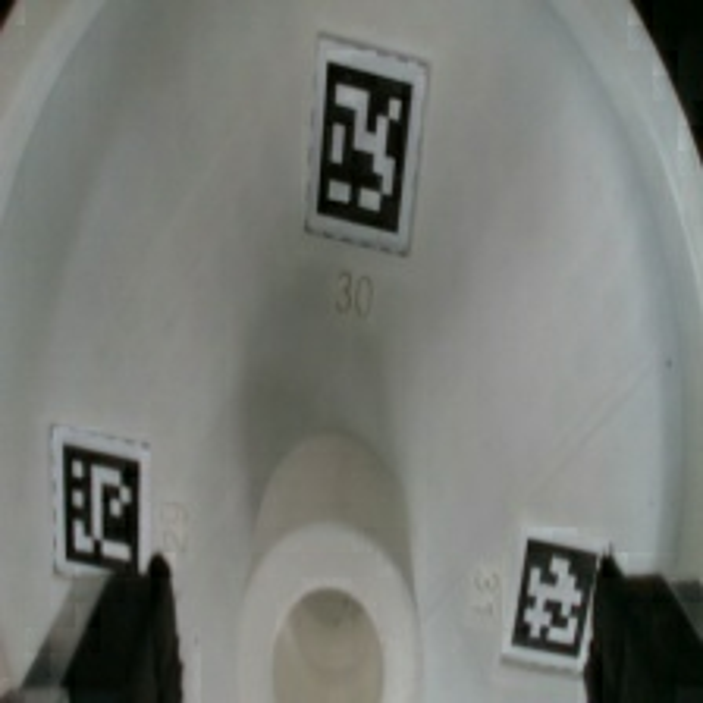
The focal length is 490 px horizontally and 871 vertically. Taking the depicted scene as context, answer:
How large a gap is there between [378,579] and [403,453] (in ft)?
0.094

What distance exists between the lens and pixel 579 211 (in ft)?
0.391

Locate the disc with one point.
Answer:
(346, 346)

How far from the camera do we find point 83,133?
0.116 m

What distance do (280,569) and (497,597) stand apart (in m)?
0.066

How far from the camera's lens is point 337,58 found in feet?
0.372

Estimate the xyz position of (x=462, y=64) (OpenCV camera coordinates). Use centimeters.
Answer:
(2.4, -3.6, 11.3)

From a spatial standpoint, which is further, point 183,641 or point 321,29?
point 183,641

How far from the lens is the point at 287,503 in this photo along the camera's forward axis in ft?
0.380

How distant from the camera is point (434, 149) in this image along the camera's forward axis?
117mm

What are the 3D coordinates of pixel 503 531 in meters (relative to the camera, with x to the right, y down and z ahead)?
(0.040, 0.029, 0.136)

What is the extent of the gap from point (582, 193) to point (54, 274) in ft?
0.422

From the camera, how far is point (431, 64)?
113 millimetres

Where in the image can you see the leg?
[331,597]

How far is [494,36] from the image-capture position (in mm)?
112

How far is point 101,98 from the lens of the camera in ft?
0.374

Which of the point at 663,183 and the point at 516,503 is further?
the point at 516,503

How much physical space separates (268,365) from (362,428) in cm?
2.6
